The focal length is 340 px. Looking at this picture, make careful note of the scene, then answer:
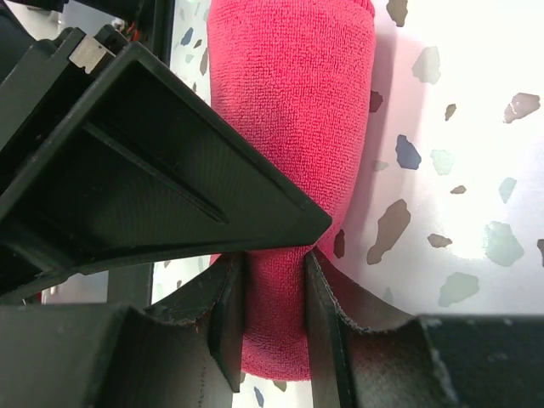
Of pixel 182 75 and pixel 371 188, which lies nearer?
pixel 371 188

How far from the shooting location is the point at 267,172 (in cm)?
10.3

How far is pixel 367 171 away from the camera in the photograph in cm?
14.8

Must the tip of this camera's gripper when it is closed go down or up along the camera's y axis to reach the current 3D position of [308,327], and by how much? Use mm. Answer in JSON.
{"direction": "down", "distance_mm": 22}

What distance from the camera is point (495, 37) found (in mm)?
112

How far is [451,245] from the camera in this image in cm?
12.1

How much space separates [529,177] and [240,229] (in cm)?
9.3

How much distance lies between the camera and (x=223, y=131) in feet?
0.308

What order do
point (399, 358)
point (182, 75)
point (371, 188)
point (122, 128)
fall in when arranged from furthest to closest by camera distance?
1. point (182, 75)
2. point (371, 188)
3. point (122, 128)
4. point (399, 358)

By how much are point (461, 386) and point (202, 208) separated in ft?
0.281

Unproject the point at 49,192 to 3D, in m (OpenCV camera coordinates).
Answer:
(-0.065, -0.005, 0.094)

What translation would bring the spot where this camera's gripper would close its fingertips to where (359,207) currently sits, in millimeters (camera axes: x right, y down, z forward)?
(38, -19, 1)

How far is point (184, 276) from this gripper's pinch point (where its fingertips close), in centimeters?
14.9

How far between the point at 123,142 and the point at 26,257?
0.142ft

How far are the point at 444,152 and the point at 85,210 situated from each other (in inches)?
4.86

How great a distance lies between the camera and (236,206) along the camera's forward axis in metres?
0.106

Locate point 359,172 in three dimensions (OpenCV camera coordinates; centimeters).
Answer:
(3.7, -1.6, 15.1)

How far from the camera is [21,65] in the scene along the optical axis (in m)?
0.090

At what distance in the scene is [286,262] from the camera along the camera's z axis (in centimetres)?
12.2

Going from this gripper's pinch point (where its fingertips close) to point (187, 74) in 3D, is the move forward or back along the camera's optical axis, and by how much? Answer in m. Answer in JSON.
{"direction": "forward", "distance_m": 0.129}

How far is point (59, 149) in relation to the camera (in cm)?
8.3

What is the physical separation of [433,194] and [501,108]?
36 mm

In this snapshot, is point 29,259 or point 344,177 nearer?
point 29,259

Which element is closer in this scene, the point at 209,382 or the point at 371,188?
the point at 209,382

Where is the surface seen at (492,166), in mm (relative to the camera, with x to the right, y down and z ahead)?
(72, -15, 112)

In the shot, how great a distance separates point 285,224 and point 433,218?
5.8 centimetres

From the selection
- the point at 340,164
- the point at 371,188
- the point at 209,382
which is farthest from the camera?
the point at 371,188
